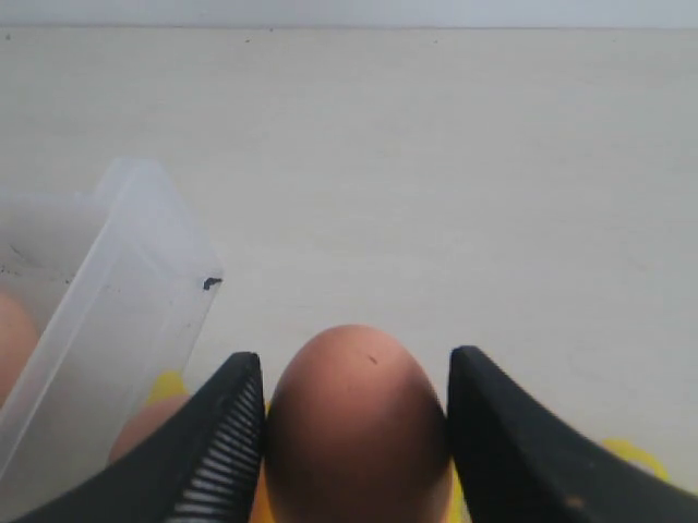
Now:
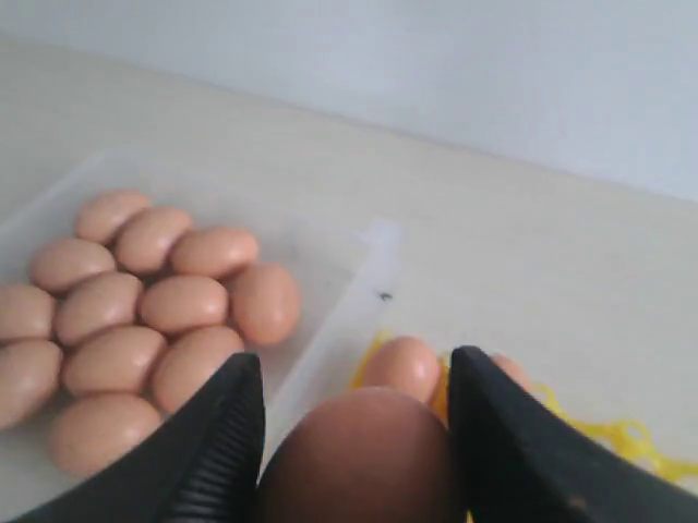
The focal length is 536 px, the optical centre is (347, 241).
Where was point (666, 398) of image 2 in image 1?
[661, 349]
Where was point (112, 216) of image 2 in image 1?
out of view
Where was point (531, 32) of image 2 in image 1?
out of view
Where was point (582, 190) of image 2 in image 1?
[475, 56]
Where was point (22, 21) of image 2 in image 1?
out of view
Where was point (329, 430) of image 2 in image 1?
moved
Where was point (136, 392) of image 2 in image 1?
out of view
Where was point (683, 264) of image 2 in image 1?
[637, 127]
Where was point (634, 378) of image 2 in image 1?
[603, 329]
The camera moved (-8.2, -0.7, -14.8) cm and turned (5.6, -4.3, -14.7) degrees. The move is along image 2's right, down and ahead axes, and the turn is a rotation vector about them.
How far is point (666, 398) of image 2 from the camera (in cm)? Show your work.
Same point in image 1: (661, 349)
Lens distortion: small
Without the rotation = (661, 349) rotated by (-5.6, 4.3, 14.7) degrees = (680, 500)
Shift in y = 500 − 398 = 102 px
Pixels from centre = 500 − 241 = 259 px
Depth = (focal length × move down − pixels from centre × move ahead) / shift = (536 × (-0.7) − 259 × (-14.8)) / 102 = (-375.2 − (-3833.2)) / 102 = 3458 / 102 = 33.9 cm
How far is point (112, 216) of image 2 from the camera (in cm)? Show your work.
Same point in image 1: out of view, so can't triangulate
Depth ≈ 37.5 cm
